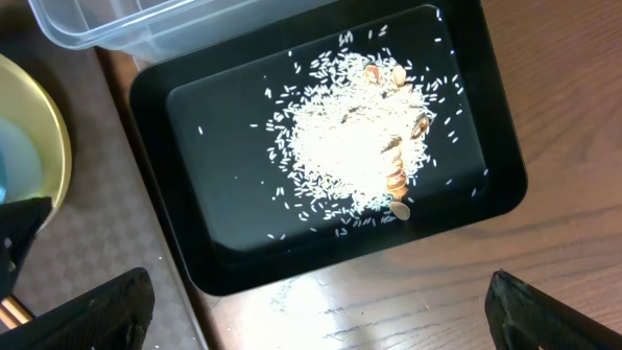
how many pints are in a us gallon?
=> there are 8 pints in a us gallon.
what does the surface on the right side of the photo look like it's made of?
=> wood
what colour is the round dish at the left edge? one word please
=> yellow
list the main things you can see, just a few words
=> tray, rice, small shells, clear container, round dish, table
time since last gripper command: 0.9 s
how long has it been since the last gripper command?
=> it's been 0.9 s since the last gripper command.
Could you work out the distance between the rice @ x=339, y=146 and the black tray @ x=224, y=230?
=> 12.6 centimeters
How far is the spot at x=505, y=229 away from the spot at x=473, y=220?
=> 5.3 centimeters
